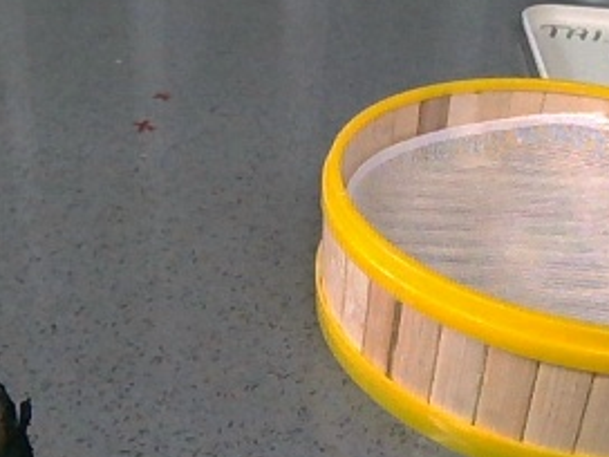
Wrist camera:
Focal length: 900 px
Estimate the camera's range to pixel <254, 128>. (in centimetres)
55.5 cm
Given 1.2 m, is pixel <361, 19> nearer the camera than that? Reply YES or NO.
YES
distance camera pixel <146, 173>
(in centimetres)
49.6 cm
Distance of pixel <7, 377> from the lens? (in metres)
0.348 m
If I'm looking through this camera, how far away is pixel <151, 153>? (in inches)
20.4 in
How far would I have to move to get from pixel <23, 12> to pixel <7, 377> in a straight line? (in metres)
0.464 m
